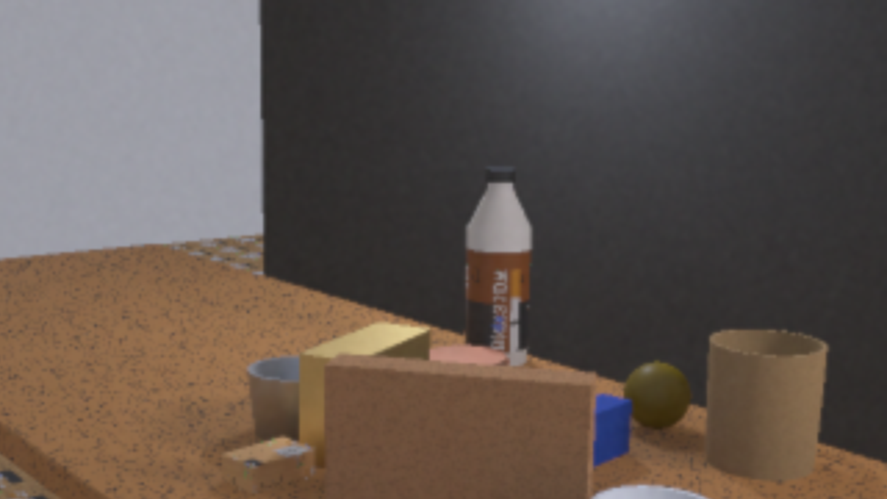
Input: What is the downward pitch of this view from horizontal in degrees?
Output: 10
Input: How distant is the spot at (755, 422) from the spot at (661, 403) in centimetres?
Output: 11
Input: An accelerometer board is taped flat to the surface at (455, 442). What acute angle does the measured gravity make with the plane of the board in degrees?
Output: 0
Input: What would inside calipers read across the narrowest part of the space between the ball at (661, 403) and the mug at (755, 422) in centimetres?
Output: 4
